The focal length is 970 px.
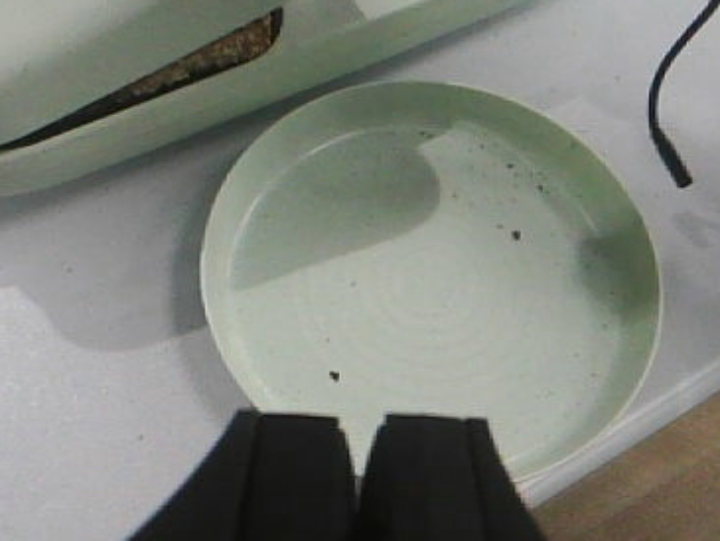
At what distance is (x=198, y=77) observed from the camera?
0.371 m

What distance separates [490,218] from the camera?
418 mm

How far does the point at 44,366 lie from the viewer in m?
0.377

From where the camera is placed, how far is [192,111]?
38.1 cm

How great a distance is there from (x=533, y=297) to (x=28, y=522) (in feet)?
0.697

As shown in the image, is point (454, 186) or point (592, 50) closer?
point (454, 186)

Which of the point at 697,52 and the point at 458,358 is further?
the point at 697,52

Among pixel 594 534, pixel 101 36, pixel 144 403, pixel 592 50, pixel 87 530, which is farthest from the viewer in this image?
pixel 594 534

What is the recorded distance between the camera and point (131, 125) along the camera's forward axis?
0.367 m

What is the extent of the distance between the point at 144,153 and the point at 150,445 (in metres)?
0.116

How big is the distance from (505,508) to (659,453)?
112.3 cm

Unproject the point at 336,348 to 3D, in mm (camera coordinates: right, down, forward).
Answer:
(-9, 31, 384)

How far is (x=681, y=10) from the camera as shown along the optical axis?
0.491 meters

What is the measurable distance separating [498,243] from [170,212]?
140mm

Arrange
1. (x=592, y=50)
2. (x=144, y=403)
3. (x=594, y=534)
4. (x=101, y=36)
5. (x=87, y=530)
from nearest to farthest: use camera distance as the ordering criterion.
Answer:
(x=101, y=36), (x=87, y=530), (x=144, y=403), (x=592, y=50), (x=594, y=534)

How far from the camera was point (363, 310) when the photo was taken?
0.393 m

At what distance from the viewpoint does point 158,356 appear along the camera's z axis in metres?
0.382

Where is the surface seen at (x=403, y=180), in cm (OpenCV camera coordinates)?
(1.9, -3.9, 42.3)

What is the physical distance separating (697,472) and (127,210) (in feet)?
3.009

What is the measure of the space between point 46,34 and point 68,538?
17.5cm

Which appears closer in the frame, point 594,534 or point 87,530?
point 87,530

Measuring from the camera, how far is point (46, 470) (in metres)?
0.358

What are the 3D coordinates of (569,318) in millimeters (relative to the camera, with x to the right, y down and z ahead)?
(86, 20, 400)
